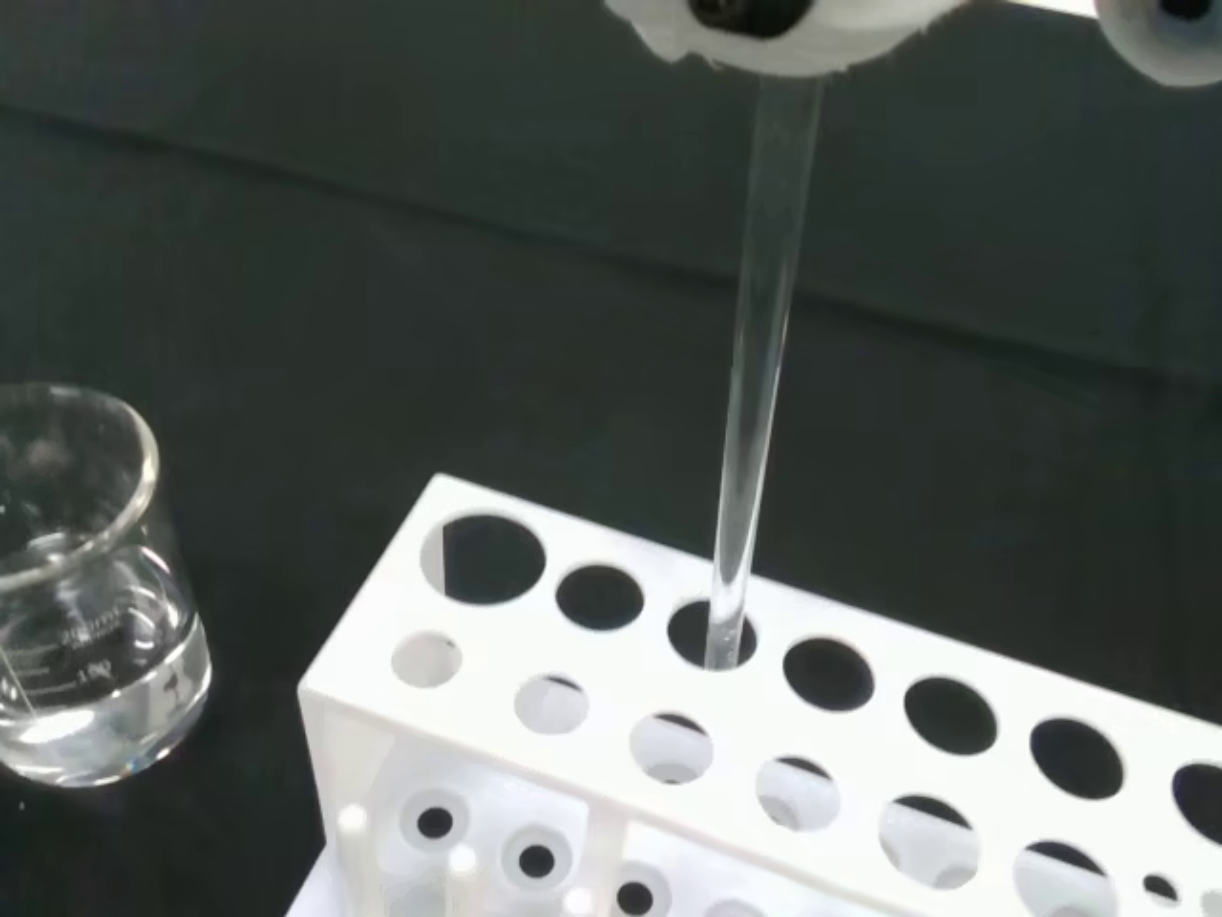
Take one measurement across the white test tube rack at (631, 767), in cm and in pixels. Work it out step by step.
True size ≈ 19.5 cm
Opposite edges: (298, 696), (1125, 696)
Apparent size = 1125 − 298 = 827 px
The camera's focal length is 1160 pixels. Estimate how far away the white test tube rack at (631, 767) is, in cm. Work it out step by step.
Distance = focal length × true size ÷ apparent size = 1160 × 19.5 ÷ 827 = 27.4 cm
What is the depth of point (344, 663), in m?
0.267
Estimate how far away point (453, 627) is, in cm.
27.5
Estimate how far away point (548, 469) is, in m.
0.431
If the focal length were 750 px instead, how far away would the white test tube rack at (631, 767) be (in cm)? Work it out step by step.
Distance = focal length × true size ÷ apparent size = 750 × 19.5 ÷ 827 = 17.7 cm
